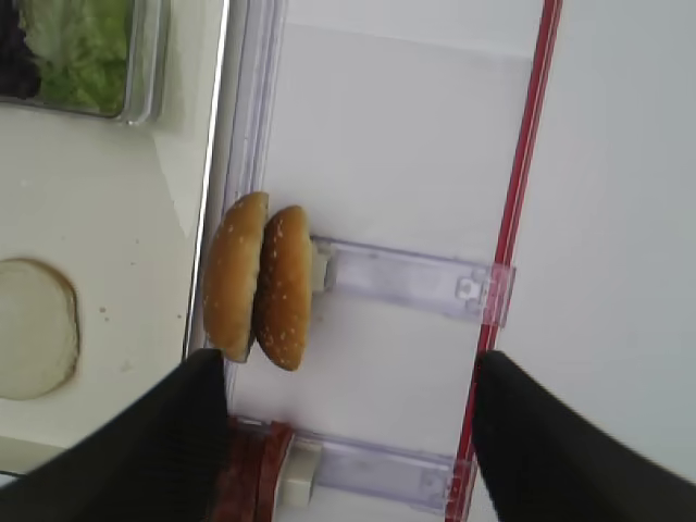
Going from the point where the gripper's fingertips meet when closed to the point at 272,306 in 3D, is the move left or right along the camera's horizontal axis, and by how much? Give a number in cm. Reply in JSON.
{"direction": "left", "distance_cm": 3.9}

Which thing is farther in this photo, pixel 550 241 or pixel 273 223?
pixel 550 241

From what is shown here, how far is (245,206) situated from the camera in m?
0.268

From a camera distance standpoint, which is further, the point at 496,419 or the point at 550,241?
the point at 550,241

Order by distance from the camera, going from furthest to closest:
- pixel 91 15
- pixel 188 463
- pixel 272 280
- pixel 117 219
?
pixel 117 219, pixel 91 15, pixel 272 280, pixel 188 463

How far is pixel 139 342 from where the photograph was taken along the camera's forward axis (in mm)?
350

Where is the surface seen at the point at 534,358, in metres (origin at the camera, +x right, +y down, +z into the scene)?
(0.116, 0.072, 0.336)

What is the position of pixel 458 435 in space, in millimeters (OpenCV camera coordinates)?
(69, 124, 345)

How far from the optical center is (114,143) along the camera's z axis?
1.105 feet

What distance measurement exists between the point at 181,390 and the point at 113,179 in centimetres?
28.0

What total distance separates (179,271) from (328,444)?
0.489ft

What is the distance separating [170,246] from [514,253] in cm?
21.8

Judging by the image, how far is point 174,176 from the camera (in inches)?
13.26

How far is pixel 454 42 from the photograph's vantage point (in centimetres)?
31.9

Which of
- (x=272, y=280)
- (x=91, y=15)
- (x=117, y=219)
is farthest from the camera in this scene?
(x=117, y=219)

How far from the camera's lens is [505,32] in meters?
0.316

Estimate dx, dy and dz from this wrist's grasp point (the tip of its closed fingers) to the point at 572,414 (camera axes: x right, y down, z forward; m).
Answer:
(0.037, -0.005, -0.030)

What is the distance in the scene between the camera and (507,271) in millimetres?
331

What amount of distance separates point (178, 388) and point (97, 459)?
2.2cm

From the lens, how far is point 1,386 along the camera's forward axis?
345mm

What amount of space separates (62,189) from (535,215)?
0.298 meters

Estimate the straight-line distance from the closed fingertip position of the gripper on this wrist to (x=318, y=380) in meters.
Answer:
0.235

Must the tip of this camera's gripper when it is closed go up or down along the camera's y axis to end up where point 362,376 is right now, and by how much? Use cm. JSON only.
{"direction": "down", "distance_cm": 5.3}

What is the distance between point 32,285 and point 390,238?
227mm

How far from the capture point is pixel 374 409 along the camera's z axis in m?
0.346

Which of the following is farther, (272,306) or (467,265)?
(467,265)

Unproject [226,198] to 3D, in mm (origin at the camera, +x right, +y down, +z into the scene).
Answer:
(-79, -29, 336)
